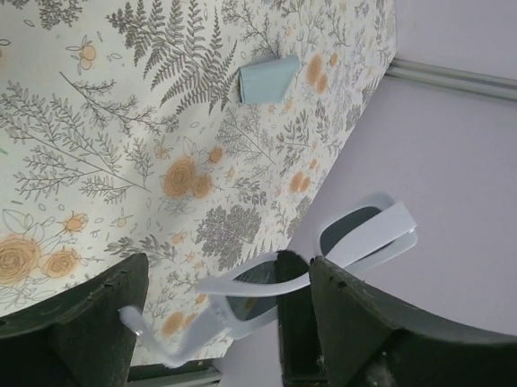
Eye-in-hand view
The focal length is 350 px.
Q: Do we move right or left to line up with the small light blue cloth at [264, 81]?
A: right
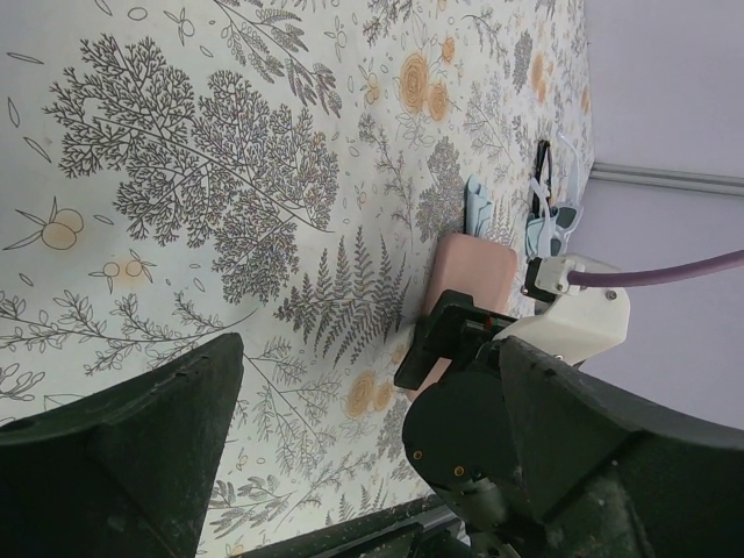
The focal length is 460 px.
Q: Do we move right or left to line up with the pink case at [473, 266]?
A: right
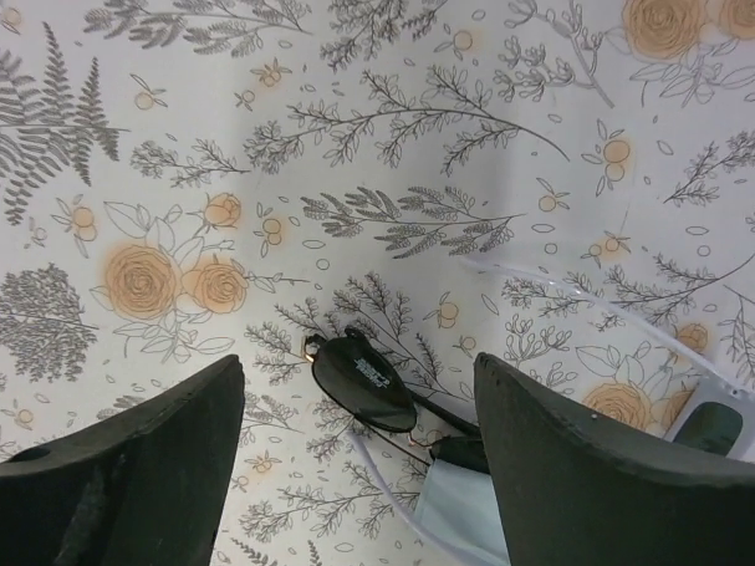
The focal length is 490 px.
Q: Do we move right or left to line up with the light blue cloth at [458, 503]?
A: right
